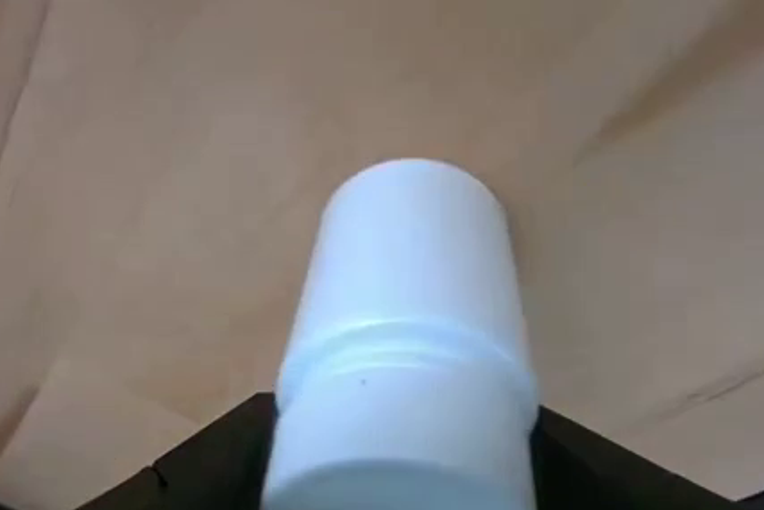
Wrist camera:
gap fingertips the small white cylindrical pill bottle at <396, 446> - 38 millimeters.
